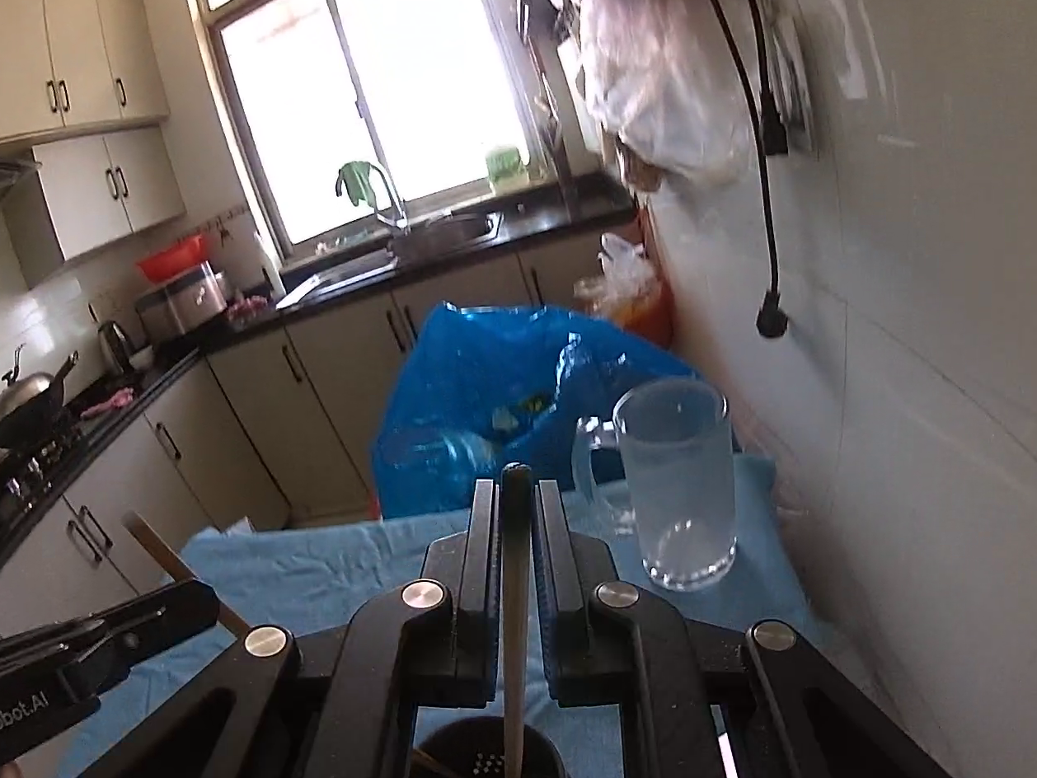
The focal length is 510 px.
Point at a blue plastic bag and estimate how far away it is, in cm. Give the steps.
Position in the image: (491, 390)
Opposite edges: (384, 418), (689, 367)
Apparent size = √((689 - 384)² + (418 - 367)²) = 309 px
Real size ≈ 43.5 cm
Depth = focal length · real size / apparent size = 510 · 43.5 / 309 = 71.8 cm
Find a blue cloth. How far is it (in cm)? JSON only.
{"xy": [299, 579], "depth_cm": 47.8}
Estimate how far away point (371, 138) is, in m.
1.782
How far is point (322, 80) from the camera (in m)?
1.700
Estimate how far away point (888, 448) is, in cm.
33.1
